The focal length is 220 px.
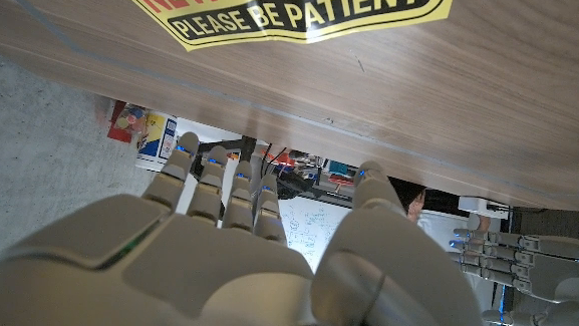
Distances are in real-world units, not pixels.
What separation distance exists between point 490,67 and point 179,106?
54.5cm

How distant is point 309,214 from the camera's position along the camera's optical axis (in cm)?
213.4

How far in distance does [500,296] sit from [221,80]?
2.506 meters

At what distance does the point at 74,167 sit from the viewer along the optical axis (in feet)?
2.384

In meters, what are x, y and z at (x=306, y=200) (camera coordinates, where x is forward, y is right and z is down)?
(2.136, 0.163, 0.336)

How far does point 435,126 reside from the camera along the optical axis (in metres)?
0.341

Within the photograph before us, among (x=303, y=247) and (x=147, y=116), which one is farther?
(x=303, y=247)

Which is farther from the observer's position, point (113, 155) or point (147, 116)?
point (113, 155)

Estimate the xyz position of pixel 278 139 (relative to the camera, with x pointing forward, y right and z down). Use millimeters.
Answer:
(621, -31, -58)

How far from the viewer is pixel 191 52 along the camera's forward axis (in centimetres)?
28.5

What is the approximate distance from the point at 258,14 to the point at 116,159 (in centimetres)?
108.8

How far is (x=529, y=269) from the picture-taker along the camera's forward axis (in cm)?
36.9

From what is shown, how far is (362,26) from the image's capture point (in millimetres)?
189

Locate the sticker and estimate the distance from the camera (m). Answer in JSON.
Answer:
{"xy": [298, 13], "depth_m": 0.188}

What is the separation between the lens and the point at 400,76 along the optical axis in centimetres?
24.4

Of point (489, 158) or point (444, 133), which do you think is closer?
point (444, 133)

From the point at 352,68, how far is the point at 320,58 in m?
0.037

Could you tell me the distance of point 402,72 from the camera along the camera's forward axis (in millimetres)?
237
